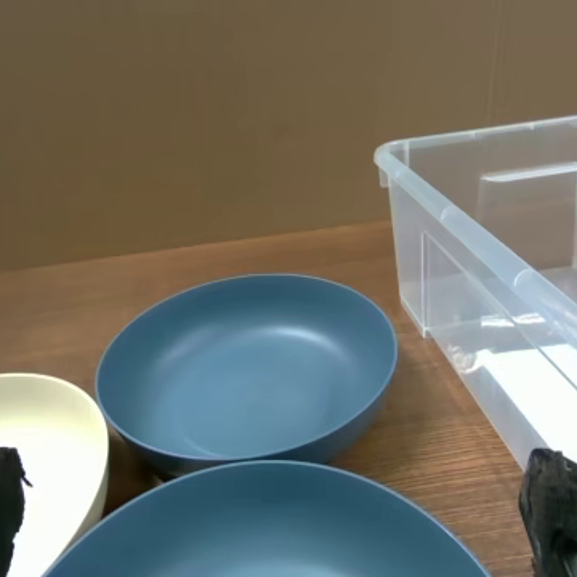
Am I to the right of the blue bowl near [244, 375], meaning I should slide left?
A) No
B) Yes
Answer: B) Yes
The blue bowl near [244, 375]: still ahead of the fingertips after they advance 38 cm in the direction they face?
A) Yes
B) No
Answer: B) No
